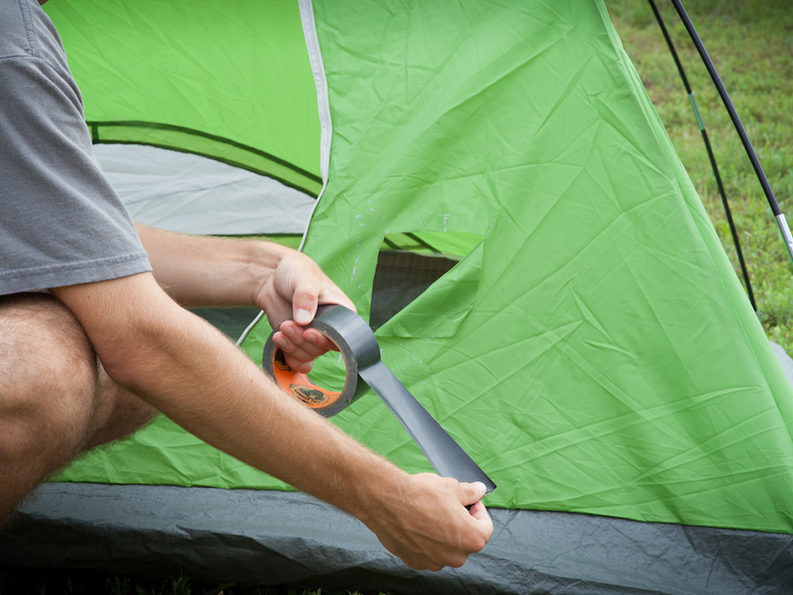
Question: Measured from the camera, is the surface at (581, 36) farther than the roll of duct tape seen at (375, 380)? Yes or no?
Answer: yes

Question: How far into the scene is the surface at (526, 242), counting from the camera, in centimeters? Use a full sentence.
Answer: From where the picture was taken, the surface at (526, 242) is about 125.0 centimeters away.

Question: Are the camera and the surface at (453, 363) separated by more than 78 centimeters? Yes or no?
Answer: yes

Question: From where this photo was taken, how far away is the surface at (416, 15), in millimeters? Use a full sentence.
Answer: From the viewpoint of this photo, the surface at (416, 15) is 1317 millimeters away.

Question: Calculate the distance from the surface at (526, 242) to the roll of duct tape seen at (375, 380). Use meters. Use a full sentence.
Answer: Taking depth into account, the surface at (526, 242) and the roll of duct tape seen at (375, 380) are 0.284 meters apart.

